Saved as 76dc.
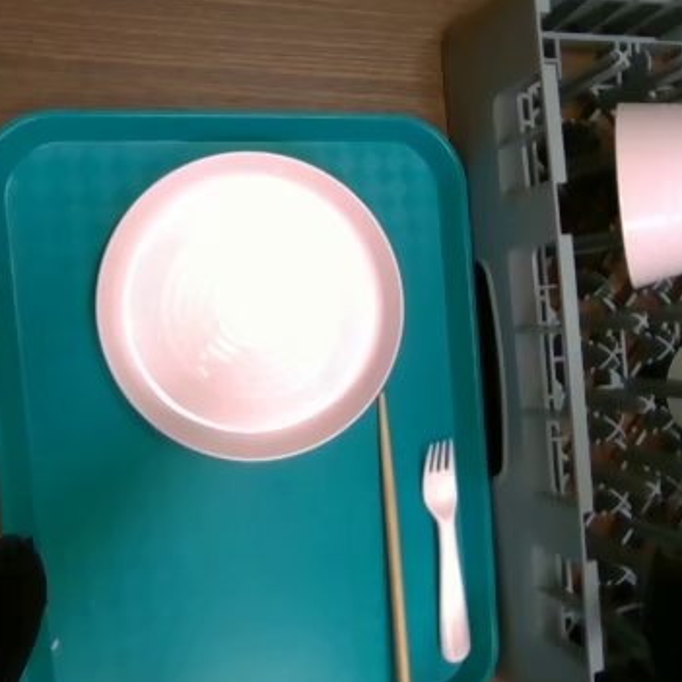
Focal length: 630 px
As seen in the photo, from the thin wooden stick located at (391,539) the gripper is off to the left.
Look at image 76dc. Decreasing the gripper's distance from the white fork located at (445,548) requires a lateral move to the right.
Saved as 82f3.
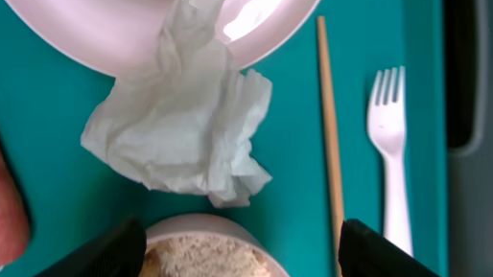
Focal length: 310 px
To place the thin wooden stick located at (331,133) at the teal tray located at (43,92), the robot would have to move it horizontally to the left in the image.
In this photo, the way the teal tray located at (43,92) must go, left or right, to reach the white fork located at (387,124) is right.
